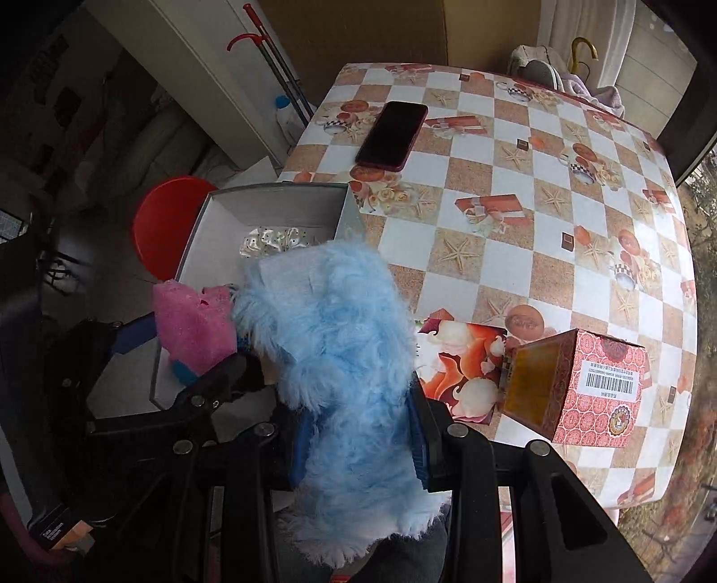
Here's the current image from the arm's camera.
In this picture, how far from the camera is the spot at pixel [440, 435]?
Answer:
Around 7.8 cm.
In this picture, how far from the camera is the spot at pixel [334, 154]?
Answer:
Around 39.6 cm.
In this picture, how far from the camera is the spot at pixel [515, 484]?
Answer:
Around 6.3 cm.
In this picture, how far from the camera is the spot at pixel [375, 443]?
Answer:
Around 10.0 cm.
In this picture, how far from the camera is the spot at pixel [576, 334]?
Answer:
Around 14.1 cm.
